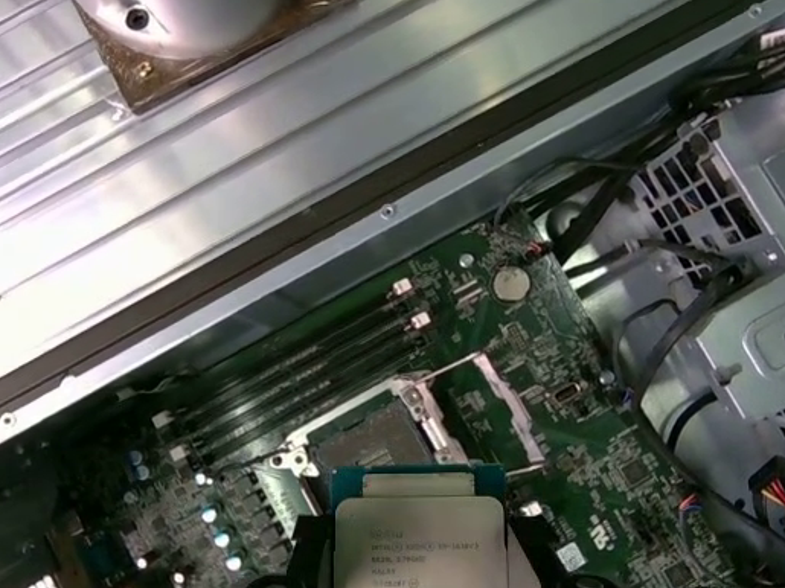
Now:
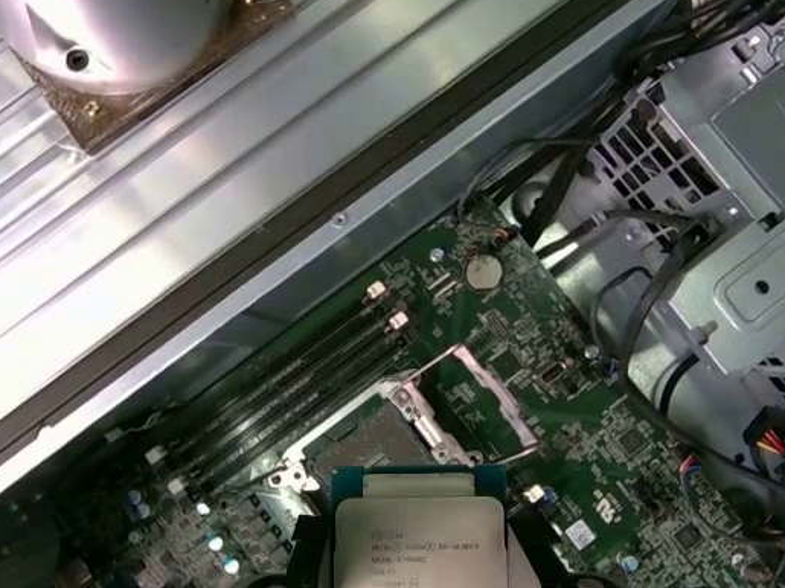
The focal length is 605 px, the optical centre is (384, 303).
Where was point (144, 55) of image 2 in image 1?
[202, 23]
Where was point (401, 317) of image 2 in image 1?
[424, 317]
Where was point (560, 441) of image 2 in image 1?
[564, 461]
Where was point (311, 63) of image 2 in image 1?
[367, 53]
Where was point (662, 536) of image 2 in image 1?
[652, 571]
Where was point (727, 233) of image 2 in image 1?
[764, 278]
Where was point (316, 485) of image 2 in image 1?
[316, 471]
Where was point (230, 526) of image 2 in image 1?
[225, 500]
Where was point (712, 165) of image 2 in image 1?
[758, 208]
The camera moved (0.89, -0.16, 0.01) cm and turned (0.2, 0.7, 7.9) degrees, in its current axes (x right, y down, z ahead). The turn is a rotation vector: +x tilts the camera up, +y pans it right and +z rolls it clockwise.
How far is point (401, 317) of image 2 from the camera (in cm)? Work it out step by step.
In image 1: (424, 317)
Lens distortion: small
With the camera's turn undone = (424, 317) rotated by (-0.2, -0.7, -7.9) degrees = (418, 314)
Parallax in x = 418 − 401 = 17 px
Pixels from centre = 418 − 384 = 34 px
Depth = (focal length × move right − pixels from centre × move ahead) ÷ parallax = (605 × 0.89 − 34 × 0.01) ÷ 17 = (538.45 − 0.34) ÷ 17 = 538.11 ÷ 17 = 31.7 cm
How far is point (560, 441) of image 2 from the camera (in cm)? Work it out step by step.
In image 1: (564, 461)
Lens distortion: small
With the camera's turn undone = (564, 461) rotated by (-0.2, -0.7, -7.9) degrees = (576, 437)
Parallax in x = 576 − 560 = 16 px
Pixels from centre = 576 − 384 = 192 px
Depth = (focal length × move right − pixels from centre × move ahead) ÷ parallax = (605 × 0.89 − 192 × 0.01) ÷ 16 = (538.45 − 1.92) ÷ 16 = 536.53 ÷ 16 = 33.5 cm
